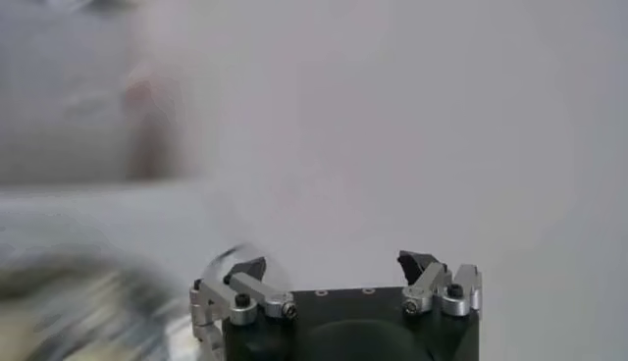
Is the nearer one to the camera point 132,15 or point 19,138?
point 19,138

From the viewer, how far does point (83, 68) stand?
2.349 feet

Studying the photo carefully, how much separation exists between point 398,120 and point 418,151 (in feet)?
0.15

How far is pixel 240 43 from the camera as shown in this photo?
624 mm

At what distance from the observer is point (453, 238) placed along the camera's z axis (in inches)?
13.80

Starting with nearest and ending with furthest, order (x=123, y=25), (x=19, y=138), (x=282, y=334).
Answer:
(x=282, y=334) < (x=19, y=138) < (x=123, y=25)

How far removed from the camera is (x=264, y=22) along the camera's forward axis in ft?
1.91

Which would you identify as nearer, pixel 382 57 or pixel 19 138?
pixel 382 57

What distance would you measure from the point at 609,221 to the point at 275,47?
51.4cm

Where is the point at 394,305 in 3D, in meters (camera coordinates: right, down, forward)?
(0.037, 0.057, 0.154)

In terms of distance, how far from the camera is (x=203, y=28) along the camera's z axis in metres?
0.71

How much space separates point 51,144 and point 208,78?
35.2 centimetres

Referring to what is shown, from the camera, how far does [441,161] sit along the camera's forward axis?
1.184 ft

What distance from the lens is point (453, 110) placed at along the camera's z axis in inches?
14.07

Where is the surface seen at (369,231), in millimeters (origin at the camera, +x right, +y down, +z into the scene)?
(70, 59, 432)

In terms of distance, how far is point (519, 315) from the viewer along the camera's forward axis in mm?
313

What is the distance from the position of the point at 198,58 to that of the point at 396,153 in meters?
0.53

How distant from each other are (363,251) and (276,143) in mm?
244

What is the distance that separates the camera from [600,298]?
11.05 inches

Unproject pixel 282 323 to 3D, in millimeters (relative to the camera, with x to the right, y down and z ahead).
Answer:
(-15, 61, 143)

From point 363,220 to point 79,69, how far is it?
72.0cm

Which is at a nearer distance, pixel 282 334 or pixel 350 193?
pixel 282 334

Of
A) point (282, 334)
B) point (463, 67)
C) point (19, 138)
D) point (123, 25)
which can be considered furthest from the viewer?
point (123, 25)
